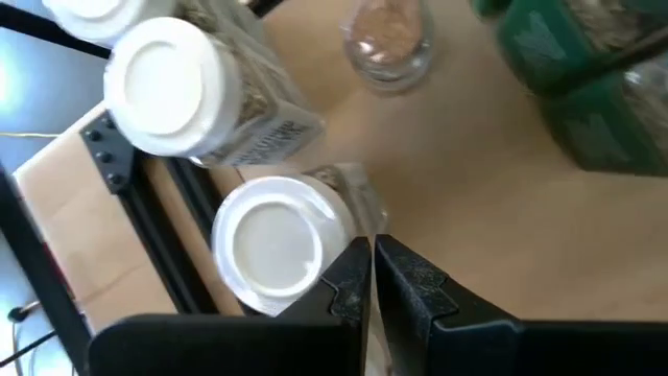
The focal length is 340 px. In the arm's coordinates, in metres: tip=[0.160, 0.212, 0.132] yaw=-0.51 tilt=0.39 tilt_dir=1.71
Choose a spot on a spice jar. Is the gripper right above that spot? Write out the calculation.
Spice jar: at (388, 29)
Where the gripper would land: (392, 215)
Gap right in the picture ≈ 0.004 m
Gap up in the picture ≈ 0.083 m
Picture right, in the arm's axes = (cos(yaw), sin(yaw)) = (cos(-0.51), sin(-0.51)) = (0.873, -0.488)
Picture up, in the arm's axes = (-sin(yaw), cos(yaw)) = (0.488, 0.873)
Move = gap right · picture right + gap up · picture up = 0.004 · (0.873, -0.488) + 0.083 · (0.488, 0.873) = (0.044, 0.071) m
Goal = tip + move = (0.160, 0.212) + (0.044, 0.071) = (0.204, 0.283) m
Distance to move = √(0.044² + 0.071²) = 0.084 m
Lined up (within 0.02 m)? 0.084 ≥ 0.02, so no
